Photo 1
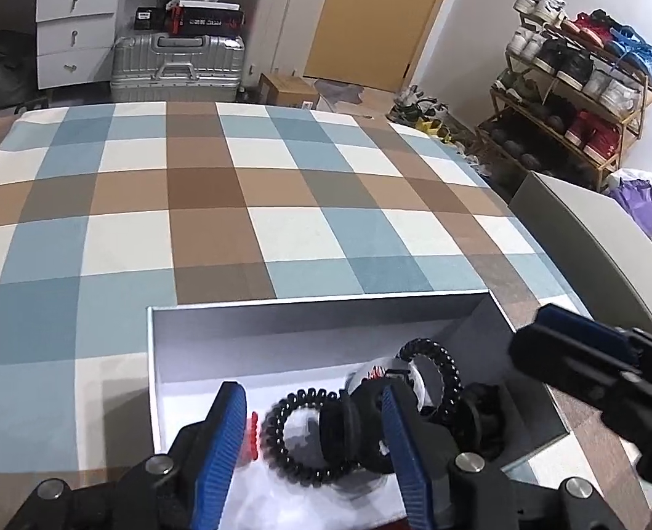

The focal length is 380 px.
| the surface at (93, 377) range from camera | 16.5 centimetres |
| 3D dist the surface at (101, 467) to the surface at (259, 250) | 17.7 centimetres |
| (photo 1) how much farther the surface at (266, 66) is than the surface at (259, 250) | 115.8 centimetres |
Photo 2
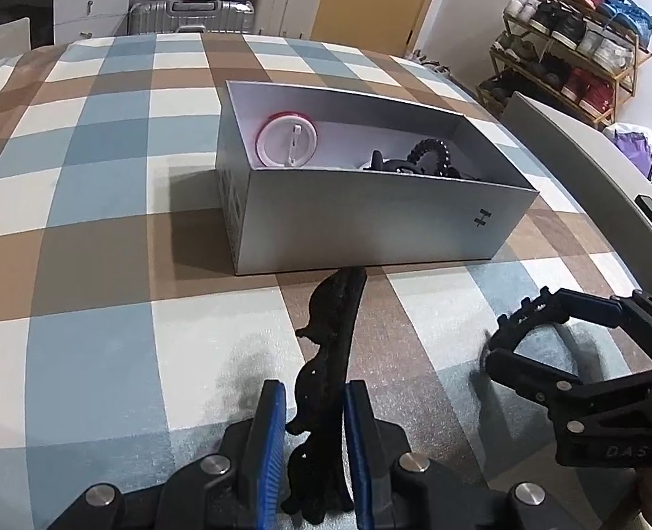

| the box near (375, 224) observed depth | 18.8 centimetres |
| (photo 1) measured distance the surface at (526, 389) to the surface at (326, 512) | 12.1 centimetres |
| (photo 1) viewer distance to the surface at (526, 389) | 17.5 centimetres |
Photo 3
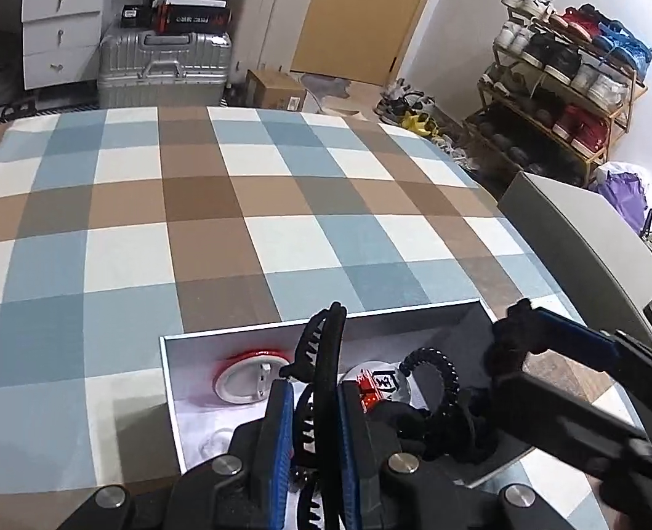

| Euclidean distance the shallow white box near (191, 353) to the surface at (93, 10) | 153.9 centimetres |
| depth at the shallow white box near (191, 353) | 15.2 centimetres |
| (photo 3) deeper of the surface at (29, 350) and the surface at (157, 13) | The surface at (157, 13) |
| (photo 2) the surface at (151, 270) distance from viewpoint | 17.5 centimetres |
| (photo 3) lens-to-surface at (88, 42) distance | 106.8 centimetres |
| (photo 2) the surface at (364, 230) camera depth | 18.9 centimetres |
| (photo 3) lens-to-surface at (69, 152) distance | 30.6 centimetres |
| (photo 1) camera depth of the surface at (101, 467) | 13.5 centimetres |
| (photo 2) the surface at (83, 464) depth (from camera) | 10.6 centimetres |
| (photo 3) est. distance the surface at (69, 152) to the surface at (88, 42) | 126.2 centimetres |
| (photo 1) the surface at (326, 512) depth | 15.1 centimetres |
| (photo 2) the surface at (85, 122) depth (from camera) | 25.1 centimetres |
